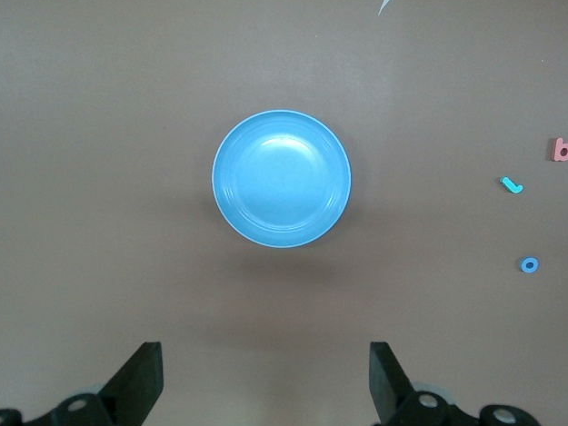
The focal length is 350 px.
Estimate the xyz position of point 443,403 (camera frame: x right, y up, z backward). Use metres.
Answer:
(0.047, -0.056, -0.101)

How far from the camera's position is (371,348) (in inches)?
6.22

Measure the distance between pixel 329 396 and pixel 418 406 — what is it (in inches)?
22.18

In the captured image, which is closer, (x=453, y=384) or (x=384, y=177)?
(x=384, y=177)

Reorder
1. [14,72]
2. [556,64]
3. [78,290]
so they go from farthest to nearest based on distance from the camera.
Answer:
[78,290] > [14,72] > [556,64]

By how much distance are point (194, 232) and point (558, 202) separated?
55.0 cm

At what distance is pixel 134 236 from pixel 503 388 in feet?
2.164

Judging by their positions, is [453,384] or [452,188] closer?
[452,188]

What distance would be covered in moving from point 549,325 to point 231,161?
56.7 cm

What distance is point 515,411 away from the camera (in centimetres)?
9.4

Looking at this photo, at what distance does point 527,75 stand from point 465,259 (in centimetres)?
27.4

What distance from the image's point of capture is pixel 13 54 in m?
0.507

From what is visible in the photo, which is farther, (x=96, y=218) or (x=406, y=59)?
(x=96, y=218)

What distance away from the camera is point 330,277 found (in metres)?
0.554

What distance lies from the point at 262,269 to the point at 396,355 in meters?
0.267

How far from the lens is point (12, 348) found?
0.609 meters

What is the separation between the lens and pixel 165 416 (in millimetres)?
625

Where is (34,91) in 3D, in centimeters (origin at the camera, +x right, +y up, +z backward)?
(-36.4, 17.8, -51.6)

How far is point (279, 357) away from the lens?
1.928ft

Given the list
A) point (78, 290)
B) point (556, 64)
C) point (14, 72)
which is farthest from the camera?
point (78, 290)

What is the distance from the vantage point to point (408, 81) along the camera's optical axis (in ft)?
1.604

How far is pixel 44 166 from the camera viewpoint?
0.539m

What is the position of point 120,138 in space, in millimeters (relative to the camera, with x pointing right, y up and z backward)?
(-243, 111, -525)
